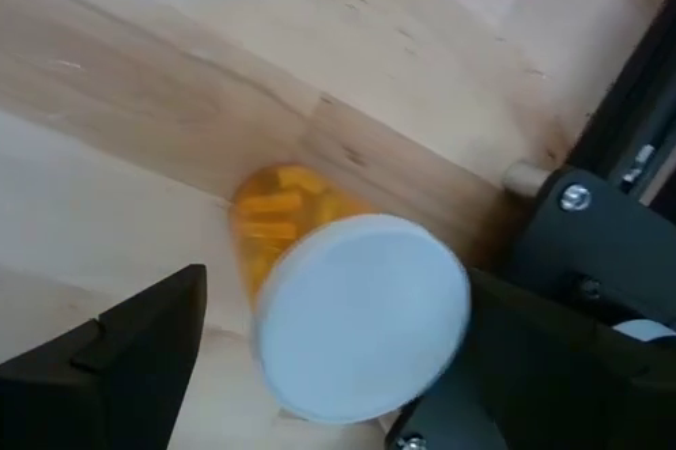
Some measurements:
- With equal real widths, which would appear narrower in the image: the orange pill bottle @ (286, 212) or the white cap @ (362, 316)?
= the orange pill bottle
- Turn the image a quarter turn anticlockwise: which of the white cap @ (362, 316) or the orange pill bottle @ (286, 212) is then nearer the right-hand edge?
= the white cap
